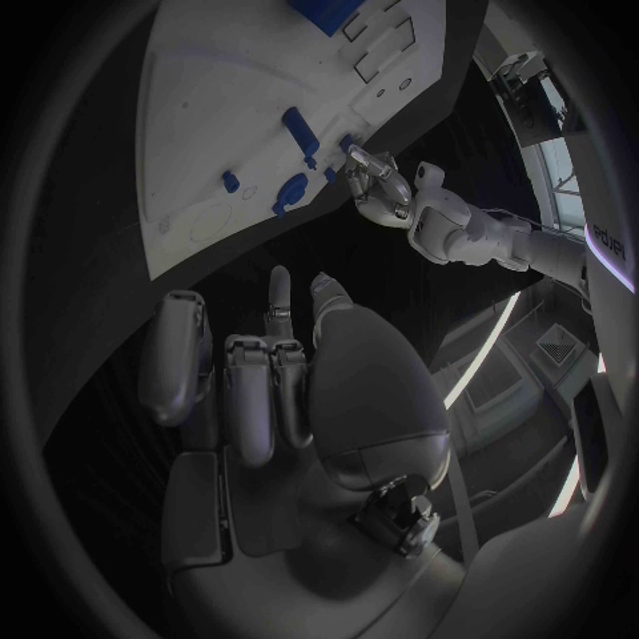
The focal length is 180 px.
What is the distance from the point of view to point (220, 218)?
22.0 cm

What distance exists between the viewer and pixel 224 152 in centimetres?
11.5

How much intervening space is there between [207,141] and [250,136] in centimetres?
4.3

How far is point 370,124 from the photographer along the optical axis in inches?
9.42

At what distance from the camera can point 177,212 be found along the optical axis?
142 millimetres

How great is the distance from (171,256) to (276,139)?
178mm

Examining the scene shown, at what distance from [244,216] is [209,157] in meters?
0.167

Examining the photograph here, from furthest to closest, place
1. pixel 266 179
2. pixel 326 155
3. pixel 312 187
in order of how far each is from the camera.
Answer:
pixel 312 187
pixel 326 155
pixel 266 179

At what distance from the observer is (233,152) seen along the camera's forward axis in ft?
0.405

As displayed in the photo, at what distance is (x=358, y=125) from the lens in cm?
22.6

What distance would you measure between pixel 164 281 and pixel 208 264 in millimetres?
106

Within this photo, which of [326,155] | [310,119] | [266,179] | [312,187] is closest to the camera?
[310,119]

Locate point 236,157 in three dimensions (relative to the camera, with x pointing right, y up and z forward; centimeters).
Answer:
(-7.2, 11.9, 13.1)

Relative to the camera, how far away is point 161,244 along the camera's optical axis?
157mm

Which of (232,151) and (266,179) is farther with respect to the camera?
(266,179)

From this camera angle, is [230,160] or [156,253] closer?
[230,160]

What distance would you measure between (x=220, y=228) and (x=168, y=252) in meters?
0.086

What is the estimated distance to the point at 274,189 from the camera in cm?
26.5

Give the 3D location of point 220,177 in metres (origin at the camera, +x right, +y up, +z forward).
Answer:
(-0.091, 0.109, 0.139)

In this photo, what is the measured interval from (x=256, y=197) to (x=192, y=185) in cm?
13.9

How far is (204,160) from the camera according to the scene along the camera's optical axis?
0.106 metres

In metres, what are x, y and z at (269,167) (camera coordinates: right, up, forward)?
(-0.055, 0.147, 0.185)

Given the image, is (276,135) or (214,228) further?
(214,228)
